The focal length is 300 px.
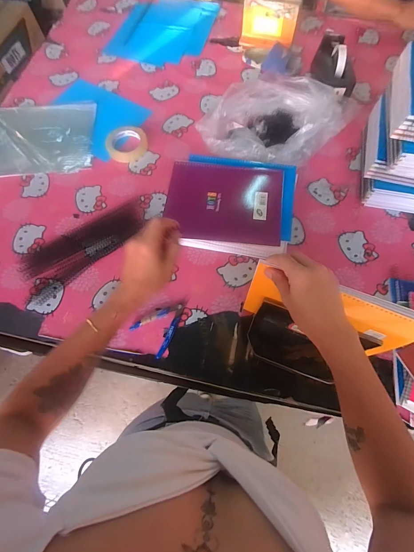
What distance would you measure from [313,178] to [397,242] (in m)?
0.248

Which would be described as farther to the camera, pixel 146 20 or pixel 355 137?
pixel 146 20

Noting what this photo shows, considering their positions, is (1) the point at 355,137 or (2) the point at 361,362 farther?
(1) the point at 355,137

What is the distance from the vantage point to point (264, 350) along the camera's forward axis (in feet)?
1.909

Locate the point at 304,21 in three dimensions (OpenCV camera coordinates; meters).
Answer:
(0.327, -0.853, 0.992)

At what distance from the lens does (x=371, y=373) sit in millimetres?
356

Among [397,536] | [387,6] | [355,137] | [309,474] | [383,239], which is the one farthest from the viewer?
[309,474]

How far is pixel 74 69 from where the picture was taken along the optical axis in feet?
3.059

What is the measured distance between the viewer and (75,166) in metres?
0.775

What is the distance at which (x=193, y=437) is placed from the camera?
12.62 inches

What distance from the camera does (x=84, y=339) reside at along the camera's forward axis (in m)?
0.410

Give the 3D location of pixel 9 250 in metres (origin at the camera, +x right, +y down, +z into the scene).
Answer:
(-0.456, -0.058, 0.681)

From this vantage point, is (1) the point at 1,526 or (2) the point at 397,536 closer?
(1) the point at 1,526

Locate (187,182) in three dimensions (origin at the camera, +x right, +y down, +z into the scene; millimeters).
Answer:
(-44, -209, 658)

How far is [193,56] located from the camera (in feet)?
3.113

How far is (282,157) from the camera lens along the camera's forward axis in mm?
710

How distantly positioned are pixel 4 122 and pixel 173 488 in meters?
0.991

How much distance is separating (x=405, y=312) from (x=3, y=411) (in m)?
0.545

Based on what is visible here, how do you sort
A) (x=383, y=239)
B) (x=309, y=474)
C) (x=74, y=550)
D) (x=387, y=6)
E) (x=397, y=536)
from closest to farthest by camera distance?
1. (x=74, y=550)
2. (x=397, y=536)
3. (x=383, y=239)
4. (x=387, y=6)
5. (x=309, y=474)

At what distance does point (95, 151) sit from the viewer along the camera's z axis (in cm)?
79.4

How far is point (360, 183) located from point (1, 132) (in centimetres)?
95.9

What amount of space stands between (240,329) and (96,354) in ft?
0.948

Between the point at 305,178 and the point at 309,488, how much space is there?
1.332 m
